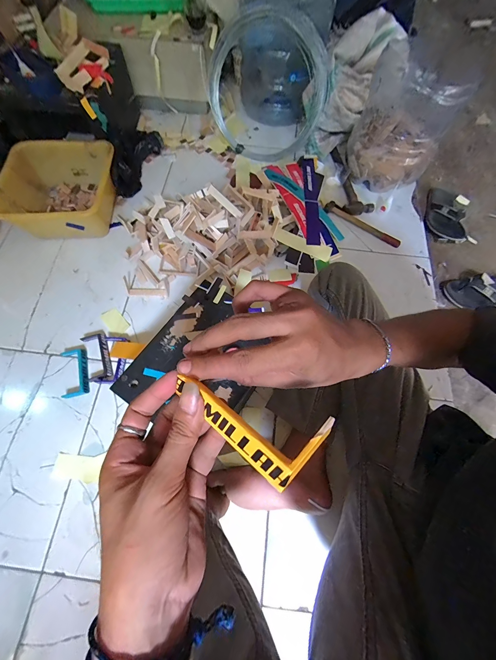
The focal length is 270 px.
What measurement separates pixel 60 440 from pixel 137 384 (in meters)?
0.253

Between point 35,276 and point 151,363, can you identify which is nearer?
point 151,363

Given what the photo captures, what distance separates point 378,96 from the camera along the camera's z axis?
0.647m

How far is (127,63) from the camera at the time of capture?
0.784 m

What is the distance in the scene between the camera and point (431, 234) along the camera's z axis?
35.82 inches

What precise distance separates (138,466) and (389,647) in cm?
26.5

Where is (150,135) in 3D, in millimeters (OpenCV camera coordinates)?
(-291, -579, 818)

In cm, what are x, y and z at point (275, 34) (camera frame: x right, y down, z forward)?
(6.7, -72.7, 67.3)

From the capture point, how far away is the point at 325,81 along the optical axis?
27.18 inches

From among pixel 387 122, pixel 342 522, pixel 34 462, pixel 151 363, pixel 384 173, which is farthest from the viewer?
pixel 384 173

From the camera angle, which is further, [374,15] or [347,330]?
[374,15]

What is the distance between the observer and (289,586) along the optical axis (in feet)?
1.635

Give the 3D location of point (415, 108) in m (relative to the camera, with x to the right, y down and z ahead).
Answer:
(0.385, -0.509, 0.631)

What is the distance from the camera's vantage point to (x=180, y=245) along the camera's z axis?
0.677 metres

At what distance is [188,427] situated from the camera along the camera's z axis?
0.189 metres

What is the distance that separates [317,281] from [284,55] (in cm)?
61.6

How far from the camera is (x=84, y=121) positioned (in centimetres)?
69.7

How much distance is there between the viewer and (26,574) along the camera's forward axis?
19.46 inches

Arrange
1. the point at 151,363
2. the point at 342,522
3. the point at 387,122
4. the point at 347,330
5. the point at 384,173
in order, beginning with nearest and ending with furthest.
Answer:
the point at 347,330 < the point at 342,522 < the point at 151,363 < the point at 387,122 < the point at 384,173

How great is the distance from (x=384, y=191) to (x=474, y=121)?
0.760m

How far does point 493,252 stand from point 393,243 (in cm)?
47.2

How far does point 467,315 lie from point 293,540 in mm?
504

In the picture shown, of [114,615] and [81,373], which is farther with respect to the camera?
[81,373]
